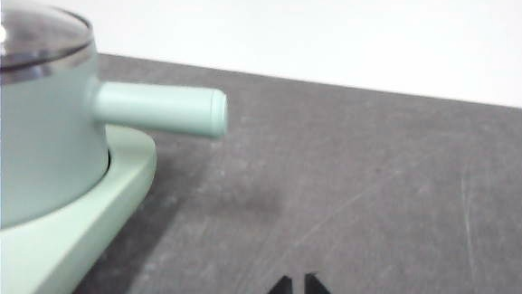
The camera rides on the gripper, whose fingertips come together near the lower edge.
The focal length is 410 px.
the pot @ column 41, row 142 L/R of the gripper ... left
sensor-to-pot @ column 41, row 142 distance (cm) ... 22.7
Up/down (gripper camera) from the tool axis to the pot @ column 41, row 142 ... up
